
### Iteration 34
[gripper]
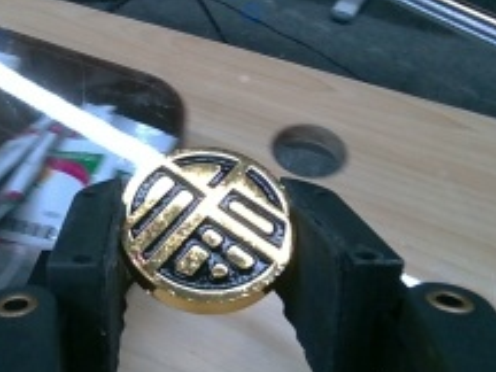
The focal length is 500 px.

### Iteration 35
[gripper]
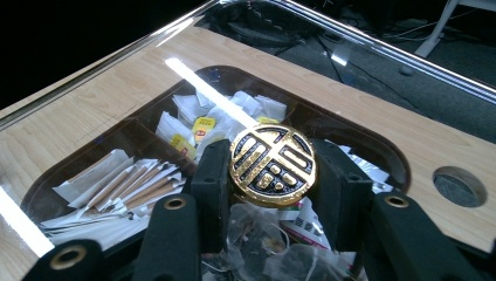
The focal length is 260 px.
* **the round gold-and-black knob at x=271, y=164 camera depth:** 8.8 cm.
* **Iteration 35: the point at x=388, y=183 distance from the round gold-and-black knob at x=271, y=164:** 18.9 cm.
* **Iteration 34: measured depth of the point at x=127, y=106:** 29.2 cm.
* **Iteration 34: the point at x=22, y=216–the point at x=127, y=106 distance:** 9.2 cm.
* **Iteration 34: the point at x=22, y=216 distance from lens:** 24.3 cm.
